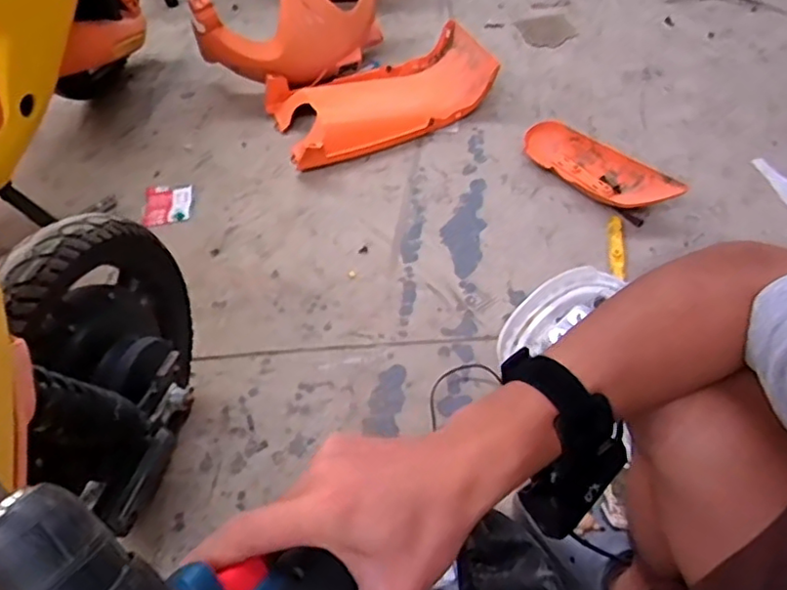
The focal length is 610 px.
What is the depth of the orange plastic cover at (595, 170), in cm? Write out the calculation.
Edge pixels: (525, 133), (662, 201)
Real size: about 29.3 cm
Apparent size = sqrt((662 - 525)^2 + (201 - 133)^2) = 153 px
Distance from the camera = focal length * real size / apparent size = 610 * 29.3 / 153 = 116.8 cm
